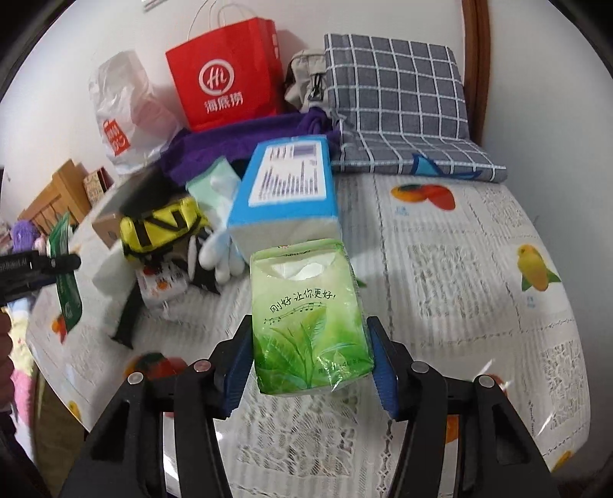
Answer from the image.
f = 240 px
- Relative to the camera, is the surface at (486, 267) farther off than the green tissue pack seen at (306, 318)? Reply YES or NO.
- YES
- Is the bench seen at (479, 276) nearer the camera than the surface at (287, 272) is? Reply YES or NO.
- NO
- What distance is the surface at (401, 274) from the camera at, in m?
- 0.193 m
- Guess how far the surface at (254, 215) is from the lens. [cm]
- 17.6 cm
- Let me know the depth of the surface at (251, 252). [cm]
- 19.7 cm
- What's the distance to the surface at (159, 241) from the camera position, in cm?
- 21.2 cm
